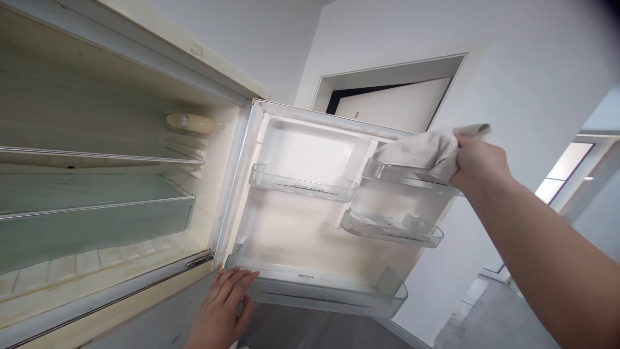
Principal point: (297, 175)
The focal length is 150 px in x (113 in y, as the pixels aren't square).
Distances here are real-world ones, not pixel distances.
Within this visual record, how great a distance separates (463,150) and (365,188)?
0.190 m

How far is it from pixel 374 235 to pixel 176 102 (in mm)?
693

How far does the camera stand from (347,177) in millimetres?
354

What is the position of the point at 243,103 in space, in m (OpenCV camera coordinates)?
(-0.125, -0.219, 0.346)

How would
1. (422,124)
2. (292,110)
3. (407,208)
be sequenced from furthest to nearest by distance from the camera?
(422,124) > (407,208) > (292,110)

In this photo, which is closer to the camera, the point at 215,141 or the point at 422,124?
the point at 215,141

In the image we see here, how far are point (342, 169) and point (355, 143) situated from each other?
0.083 meters

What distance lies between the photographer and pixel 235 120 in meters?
0.357

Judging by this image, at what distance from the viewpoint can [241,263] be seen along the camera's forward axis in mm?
401

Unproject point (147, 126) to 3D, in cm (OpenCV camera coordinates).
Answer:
(-57.8, -25.0, 57.9)

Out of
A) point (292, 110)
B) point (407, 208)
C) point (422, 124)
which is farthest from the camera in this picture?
point (422, 124)

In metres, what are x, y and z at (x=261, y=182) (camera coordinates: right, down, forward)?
(-0.062, 0.016, 0.260)

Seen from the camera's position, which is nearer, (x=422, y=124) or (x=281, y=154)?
(x=281, y=154)

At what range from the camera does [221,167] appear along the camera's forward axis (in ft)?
1.294

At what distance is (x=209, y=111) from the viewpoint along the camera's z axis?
0.438 m

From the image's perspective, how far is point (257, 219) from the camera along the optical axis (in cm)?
38.5

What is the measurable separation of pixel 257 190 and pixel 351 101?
4.991 ft

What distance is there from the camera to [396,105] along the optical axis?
3.554 feet

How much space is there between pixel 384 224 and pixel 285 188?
28.3 cm

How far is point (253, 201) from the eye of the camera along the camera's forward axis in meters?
0.370

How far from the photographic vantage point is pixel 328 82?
47.94 inches

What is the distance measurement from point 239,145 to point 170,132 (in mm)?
450

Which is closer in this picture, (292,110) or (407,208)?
(292,110)
